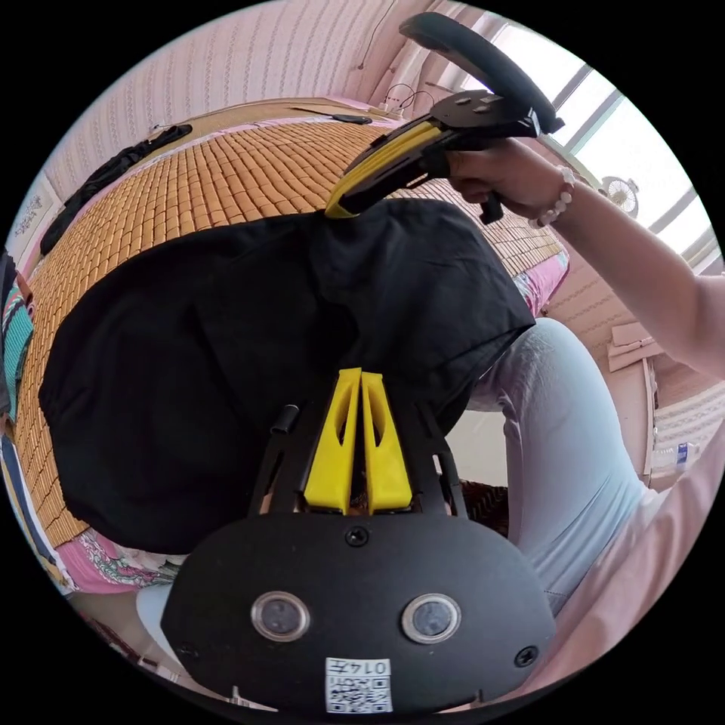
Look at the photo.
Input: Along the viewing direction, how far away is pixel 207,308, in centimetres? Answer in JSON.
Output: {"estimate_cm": 16.6}
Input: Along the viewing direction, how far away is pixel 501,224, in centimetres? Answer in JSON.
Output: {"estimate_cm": 45.4}
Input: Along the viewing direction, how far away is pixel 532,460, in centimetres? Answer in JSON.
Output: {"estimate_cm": 23.4}
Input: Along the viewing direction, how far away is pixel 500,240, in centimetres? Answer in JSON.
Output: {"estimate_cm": 41.2}
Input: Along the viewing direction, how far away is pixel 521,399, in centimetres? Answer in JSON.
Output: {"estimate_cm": 30.4}
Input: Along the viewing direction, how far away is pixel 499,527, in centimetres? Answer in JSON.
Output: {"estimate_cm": 24.7}
